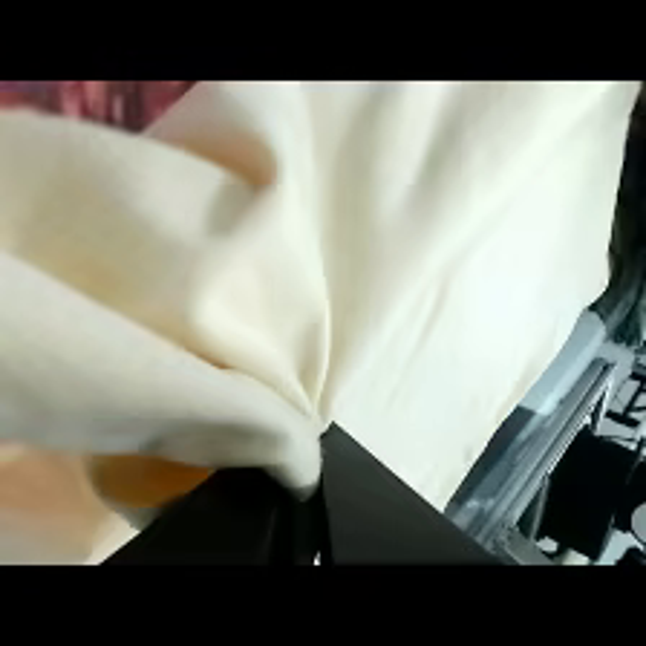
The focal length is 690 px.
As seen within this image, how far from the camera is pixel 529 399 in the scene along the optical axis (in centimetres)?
67.7

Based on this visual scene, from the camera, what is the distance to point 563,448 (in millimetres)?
773

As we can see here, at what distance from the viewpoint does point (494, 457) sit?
629 mm

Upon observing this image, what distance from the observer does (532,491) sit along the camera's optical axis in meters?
0.726

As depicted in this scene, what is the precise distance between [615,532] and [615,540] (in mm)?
14

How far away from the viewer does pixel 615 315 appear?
2.805 ft

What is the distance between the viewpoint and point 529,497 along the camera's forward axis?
723mm

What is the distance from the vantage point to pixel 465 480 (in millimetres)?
593

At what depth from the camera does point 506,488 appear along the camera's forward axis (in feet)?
2.323

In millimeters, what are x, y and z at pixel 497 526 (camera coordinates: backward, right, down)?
(-678, 192, 189)

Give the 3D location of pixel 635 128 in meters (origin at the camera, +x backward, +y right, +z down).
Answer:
(-0.662, 0.320, -0.197)

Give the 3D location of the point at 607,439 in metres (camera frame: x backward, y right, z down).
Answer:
(-0.791, 0.350, 0.121)

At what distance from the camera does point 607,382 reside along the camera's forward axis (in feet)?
2.882
